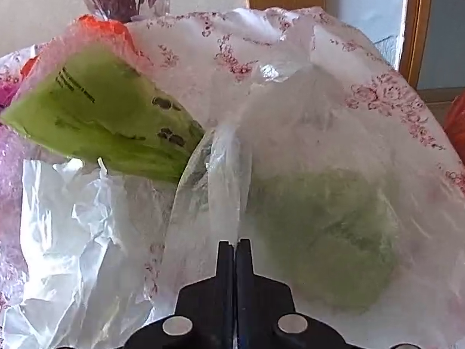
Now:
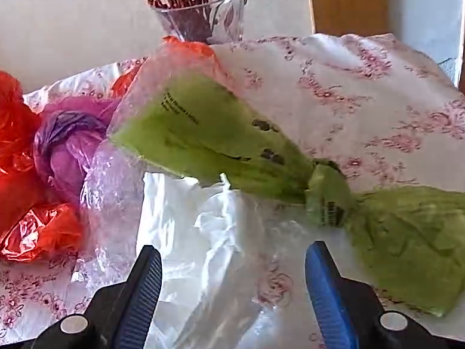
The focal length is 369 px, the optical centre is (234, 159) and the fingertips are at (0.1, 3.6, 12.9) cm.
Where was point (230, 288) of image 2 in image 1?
[109, 285]
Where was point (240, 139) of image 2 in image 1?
[137, 118]
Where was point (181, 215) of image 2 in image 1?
[59, 205]
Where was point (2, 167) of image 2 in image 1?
out of view
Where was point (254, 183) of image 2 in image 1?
[150, 165]
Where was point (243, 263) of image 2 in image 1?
[124, 257]
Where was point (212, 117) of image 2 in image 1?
[109, 94]
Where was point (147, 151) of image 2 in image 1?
[38, 134]
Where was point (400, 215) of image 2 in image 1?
[314, 200]
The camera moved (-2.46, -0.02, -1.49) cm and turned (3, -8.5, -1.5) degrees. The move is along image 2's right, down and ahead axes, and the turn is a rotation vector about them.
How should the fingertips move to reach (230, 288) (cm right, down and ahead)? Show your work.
Match in image 1: (109, 285)
Lens distortion: too large to triangulate
Depth ~ 13.1 cm
Right of the camera ~ -0.1 cm
Down from the camera ~ 4.8 cm
From the fingertips = (right, down, depth) - fingertips = (-0.1, 4.8, 13.1) - (0.1, 3.6, 12.9) = (-0.2, 1.2, 0.2) cm
Would closing now pinch that exact spot? maybe
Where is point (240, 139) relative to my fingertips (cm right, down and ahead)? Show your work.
Match in image 1: (137, 118)
Lens distortion: small
Without the rotation = (137, 118) rotated by (-3, 8.5, 1.5) degrees = (195, 137)
Shift in x = 195 - 240 = -45 px
Pixels from centre = 195 - 234 = -39 px
Depth = (focal length * move right - pixels from centre * move ahead) / shift = (369 * (-2.46) - (-39) * (-1.49)) / (-45) = (-907.74 - 58.11) / (-45) = -965.85 / (-45) = 21.5 cm
Right of the camera = (x - centre x) * depth / focal length = (240 - 234) * 21.5 / 369 = 0.3 cm
Down from the camera = (y - centre y) * depth / focal length = (139 - 159) * 21.5 / 369 = -1.2 cm
From the fingertips = (right, down, depth) - fingertips = (0.3, -1.2, 21.5) - (0.1, 3.6, 12.9) = (0.2, -4.8, 8.6) cm
Would closing now pinch that exact spot? no
